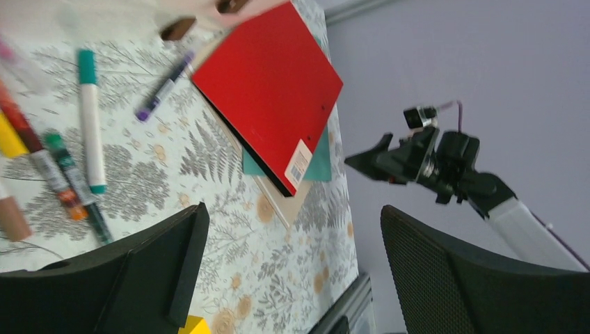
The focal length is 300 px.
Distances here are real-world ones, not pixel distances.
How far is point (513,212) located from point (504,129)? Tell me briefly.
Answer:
It comes to 11.6 inches.
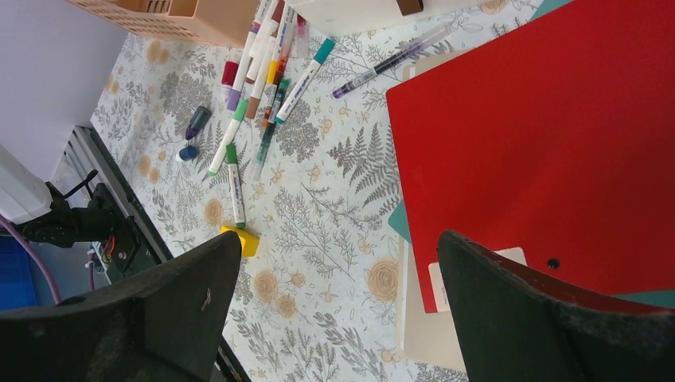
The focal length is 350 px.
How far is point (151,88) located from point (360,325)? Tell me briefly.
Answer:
It comes to 22.5 inches.
